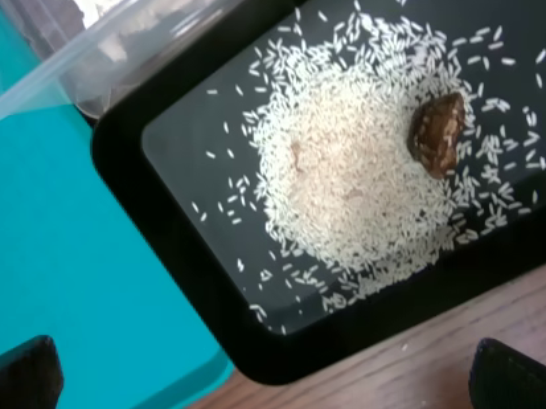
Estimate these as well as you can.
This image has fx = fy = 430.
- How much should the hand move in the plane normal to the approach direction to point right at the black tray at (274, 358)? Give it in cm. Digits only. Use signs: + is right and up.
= (0.6, -13.3)
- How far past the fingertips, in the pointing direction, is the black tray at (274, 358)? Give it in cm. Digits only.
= 13.7
